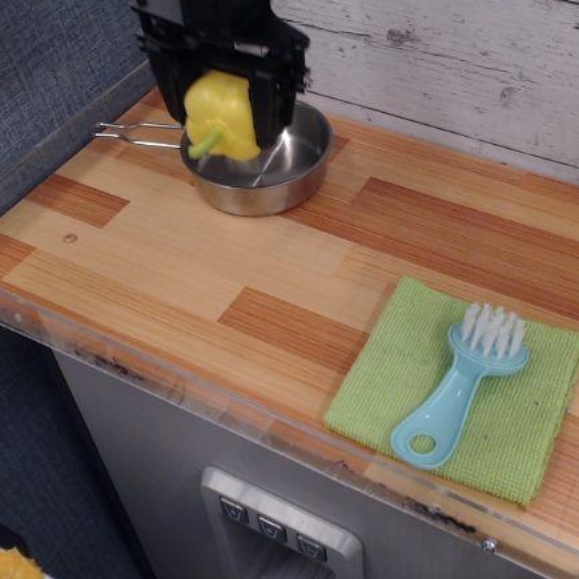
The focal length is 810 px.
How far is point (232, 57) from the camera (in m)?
0.422
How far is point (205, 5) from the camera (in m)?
0.396
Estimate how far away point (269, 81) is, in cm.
40.7
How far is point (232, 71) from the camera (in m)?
0.427
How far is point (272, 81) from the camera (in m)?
0.408
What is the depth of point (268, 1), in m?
0.425
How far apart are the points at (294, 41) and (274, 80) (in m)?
0.022
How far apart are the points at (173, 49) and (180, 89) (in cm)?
2.5
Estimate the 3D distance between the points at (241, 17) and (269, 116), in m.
0.051
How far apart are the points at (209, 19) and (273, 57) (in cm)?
3.6
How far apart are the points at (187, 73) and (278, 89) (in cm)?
6.7
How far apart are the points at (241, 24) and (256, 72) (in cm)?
2.5
